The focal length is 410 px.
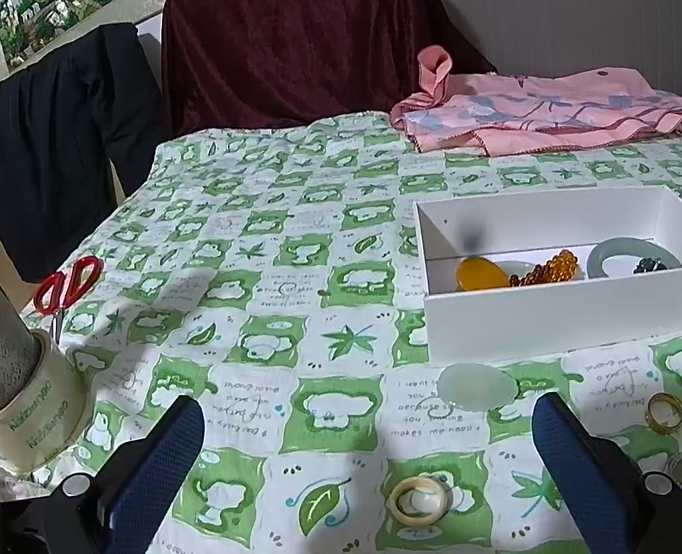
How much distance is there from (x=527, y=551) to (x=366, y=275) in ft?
0.64

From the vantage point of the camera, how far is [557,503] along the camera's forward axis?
0.416 ft

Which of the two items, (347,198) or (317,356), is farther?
(347,198)

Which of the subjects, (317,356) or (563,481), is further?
(317,356)

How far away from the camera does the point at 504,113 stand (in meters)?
0.46

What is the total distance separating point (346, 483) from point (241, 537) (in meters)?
0.05

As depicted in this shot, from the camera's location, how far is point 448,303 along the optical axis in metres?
0.17

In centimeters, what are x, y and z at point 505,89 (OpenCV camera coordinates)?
(28.2, -33.2, 62.4)

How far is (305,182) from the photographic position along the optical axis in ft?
1.39

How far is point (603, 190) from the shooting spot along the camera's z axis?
0.742 ft

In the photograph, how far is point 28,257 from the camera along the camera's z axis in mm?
713

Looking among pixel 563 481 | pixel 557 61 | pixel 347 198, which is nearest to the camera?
pixel 563 481

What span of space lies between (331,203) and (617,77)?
658mm

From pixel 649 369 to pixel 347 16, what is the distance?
22.90 inches

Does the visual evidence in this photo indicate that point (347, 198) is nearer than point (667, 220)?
No

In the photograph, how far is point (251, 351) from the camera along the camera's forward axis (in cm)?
23.3

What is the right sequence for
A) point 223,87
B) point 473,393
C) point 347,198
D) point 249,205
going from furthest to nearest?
point 223,87
point 249,205
point 347,198
point 473,393

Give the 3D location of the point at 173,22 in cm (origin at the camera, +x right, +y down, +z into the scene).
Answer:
(-29.0, -42.6, 55.2)

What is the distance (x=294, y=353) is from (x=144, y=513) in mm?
157

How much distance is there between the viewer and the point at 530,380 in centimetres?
17.9

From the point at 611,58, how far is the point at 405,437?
2.872ft

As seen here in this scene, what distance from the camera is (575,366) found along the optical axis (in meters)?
0.18

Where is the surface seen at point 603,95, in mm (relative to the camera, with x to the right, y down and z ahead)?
(432, -310, 534)
